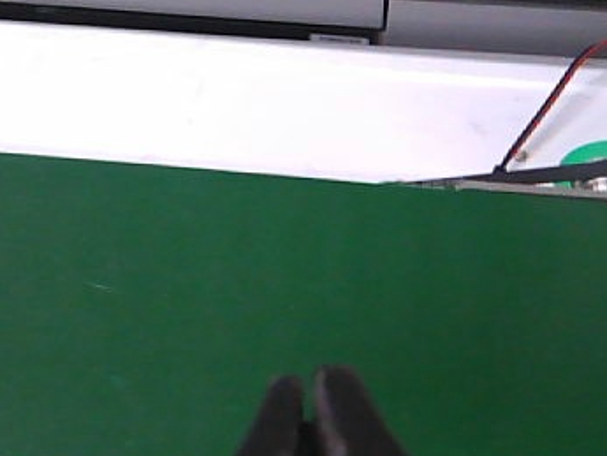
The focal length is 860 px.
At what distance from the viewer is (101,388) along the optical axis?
322 millimetres

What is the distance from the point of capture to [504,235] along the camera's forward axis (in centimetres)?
36.8

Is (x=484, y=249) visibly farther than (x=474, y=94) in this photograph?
No

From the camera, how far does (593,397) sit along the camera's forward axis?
318 mm

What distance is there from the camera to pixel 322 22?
56.1 centimetres

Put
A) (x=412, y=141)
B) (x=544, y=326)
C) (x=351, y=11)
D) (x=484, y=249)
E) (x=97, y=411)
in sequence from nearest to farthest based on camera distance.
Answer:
(x=97, y=411)
(x=544, y=326)
(x=484, y=249)
(x=412, y=141)
(x=351, y=11)

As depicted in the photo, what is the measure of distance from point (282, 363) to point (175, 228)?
0.265 ft

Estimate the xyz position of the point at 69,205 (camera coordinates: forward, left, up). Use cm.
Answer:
(37.8, 10.2, 1.0)

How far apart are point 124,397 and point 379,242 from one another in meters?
0.122

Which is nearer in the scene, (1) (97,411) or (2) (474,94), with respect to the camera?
(1) (97,411)

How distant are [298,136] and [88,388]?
22.7 cm

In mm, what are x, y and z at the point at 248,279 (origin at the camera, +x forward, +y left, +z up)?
(354, 22, -21)

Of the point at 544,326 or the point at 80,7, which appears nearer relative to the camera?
the point at 544,326

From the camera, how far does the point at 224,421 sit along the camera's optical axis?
12.34 inches

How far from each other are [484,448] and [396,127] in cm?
24.4

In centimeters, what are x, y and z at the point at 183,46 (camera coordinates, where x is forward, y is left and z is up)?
(55.5, 7.7, 11.7)

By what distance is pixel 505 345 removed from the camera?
333 millimetres

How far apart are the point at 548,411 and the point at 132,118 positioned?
302 millimetres

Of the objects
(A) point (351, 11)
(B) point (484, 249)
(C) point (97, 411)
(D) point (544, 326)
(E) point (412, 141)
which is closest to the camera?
(C) point (97, 411)

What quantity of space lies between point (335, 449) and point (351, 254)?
0.272 m

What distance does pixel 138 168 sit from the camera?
0.391m

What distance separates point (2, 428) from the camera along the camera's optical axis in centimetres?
31.2

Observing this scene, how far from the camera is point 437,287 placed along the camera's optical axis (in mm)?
350
